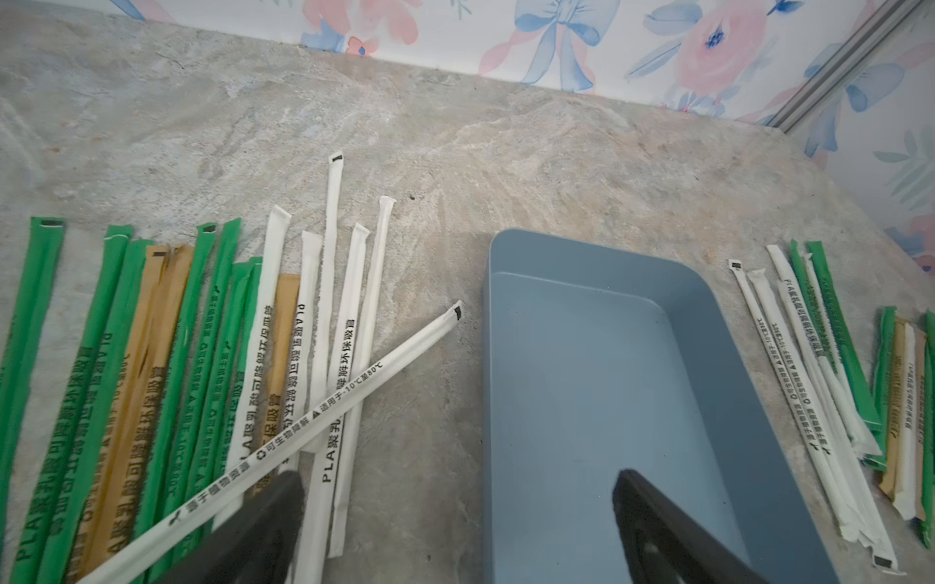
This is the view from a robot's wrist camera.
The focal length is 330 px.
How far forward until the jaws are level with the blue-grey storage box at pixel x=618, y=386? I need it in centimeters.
11.6 cm forward.

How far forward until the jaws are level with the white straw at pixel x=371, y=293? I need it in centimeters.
14.2 cm forward.

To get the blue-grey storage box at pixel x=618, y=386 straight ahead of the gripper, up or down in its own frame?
Move the gripper down.

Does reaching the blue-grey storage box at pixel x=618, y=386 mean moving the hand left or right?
Right for the blue-grey storage box at pixel x=618, y=386.

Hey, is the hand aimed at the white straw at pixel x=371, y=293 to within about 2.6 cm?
no

